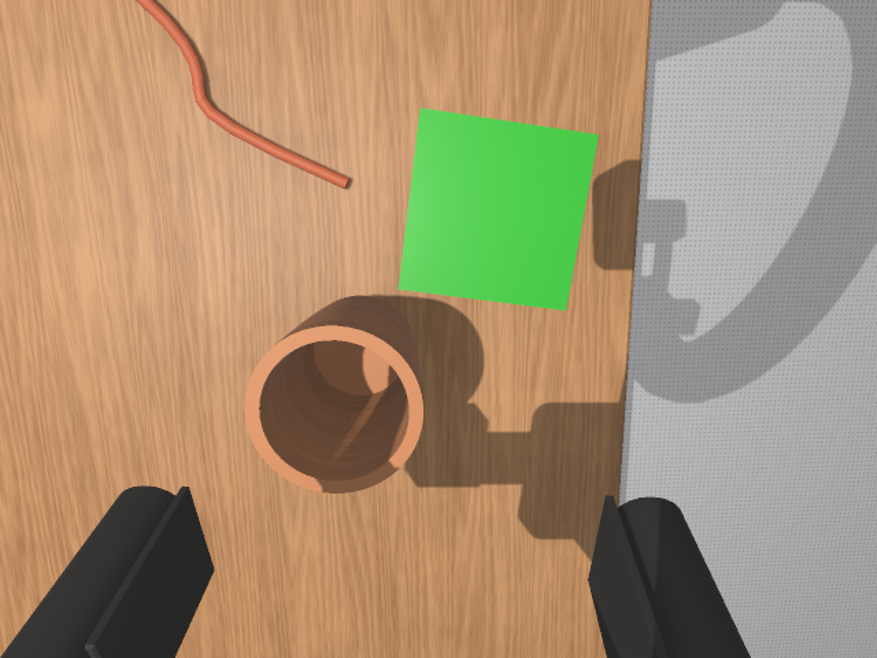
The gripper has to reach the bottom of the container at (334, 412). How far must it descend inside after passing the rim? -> 7 centimetres.
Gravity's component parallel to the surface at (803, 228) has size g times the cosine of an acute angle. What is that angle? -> 90°.
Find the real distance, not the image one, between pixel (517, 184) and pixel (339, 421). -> 12 centimetres.
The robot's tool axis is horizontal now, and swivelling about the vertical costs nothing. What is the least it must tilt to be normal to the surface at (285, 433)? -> 1°.
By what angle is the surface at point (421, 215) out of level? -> 0°.
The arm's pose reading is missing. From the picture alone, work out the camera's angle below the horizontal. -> 78°.
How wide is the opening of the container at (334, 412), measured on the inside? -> 5 centimetres.
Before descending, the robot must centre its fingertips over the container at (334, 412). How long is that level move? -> 2 centimetres.
